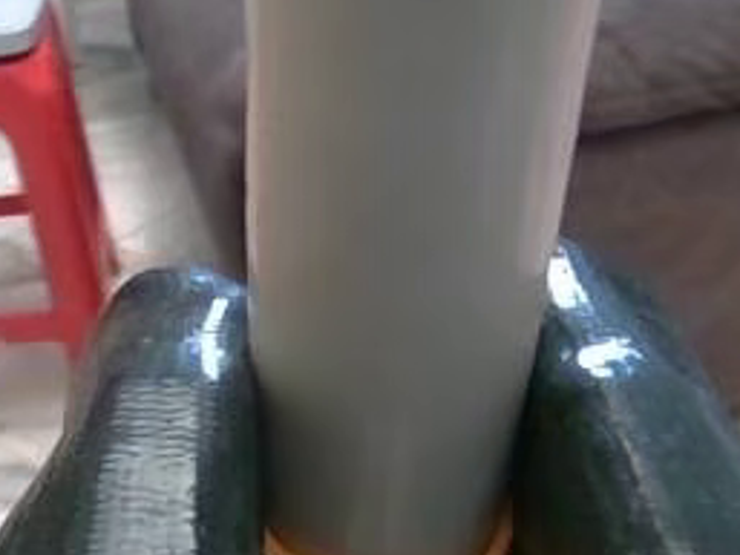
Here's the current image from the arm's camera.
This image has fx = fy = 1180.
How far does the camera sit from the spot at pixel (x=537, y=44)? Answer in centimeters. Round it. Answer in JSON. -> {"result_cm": 7}
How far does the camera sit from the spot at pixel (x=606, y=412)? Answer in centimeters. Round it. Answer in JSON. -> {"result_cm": 7}
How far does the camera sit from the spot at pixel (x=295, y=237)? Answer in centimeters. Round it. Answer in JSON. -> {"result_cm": 7}
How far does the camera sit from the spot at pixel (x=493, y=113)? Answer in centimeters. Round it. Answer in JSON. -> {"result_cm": 7}
